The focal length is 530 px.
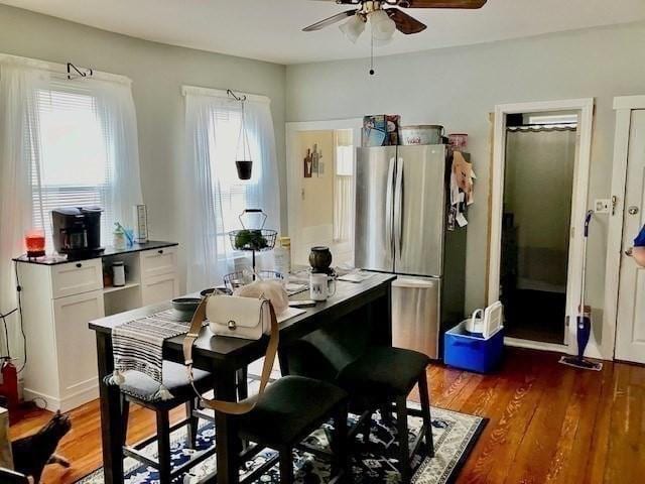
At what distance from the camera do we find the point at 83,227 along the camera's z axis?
3.36 metres

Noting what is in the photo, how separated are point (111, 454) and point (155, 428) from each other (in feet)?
3.34

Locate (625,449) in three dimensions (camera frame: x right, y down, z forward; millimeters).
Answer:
(1607, 1099, 2812)

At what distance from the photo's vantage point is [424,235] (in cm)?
409

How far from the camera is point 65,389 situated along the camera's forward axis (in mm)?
3266

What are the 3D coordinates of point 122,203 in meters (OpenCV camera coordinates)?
(-1.49, -0.29, 3.94)

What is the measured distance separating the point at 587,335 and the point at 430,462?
202 cm

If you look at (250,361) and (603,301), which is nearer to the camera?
(250,361)

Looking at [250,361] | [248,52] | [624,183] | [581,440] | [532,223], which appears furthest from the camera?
[532,223]

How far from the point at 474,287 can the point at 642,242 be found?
2690mm

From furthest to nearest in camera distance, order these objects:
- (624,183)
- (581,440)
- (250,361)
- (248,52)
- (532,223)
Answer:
(532,223) > (248,52) > (624,183) > (581,440) > (250,361)

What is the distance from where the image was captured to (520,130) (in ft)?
17.8

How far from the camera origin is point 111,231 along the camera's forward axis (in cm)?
388

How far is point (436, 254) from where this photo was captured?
4.05 metres

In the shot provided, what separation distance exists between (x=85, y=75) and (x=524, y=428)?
3.59m

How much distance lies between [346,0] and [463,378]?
8.79 ft

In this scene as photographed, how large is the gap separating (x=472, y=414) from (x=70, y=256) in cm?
267

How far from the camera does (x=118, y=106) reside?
3836 millimetres

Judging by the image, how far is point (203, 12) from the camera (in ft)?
11.1

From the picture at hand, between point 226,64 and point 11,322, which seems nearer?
point 11,322

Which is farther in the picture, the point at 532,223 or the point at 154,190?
the point at 532,223

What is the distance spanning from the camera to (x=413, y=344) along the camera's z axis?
4199 millimetres

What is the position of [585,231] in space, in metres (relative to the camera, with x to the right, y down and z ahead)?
(2.01, -0.08, 4.05)
